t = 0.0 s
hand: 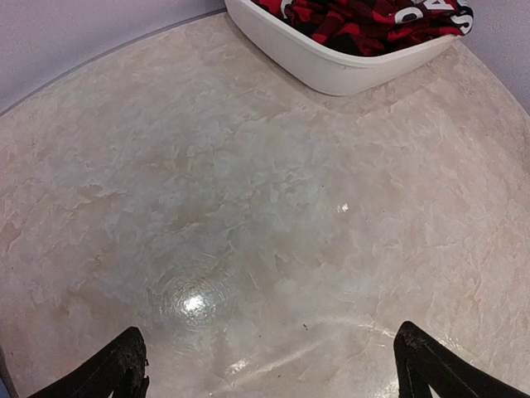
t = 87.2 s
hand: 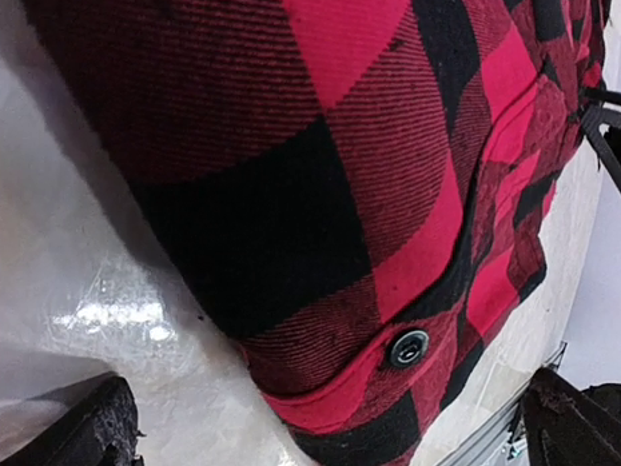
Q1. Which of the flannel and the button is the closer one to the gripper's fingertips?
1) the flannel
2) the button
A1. 2

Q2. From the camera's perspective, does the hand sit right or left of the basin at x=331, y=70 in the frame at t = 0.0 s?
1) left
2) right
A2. 1

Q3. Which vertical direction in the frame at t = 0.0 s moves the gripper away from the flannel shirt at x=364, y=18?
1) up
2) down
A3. 2

